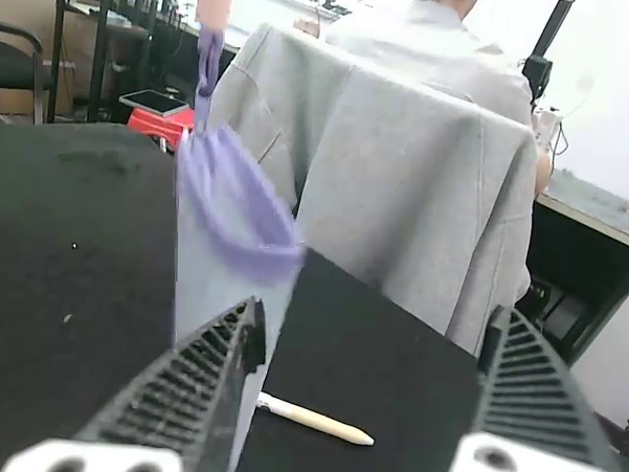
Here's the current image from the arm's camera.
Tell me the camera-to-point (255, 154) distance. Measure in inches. 31.2 inches
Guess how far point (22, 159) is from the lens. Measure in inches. 21.1 inches
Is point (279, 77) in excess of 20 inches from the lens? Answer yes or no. yes
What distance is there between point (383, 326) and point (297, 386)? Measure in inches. 5.6 inches
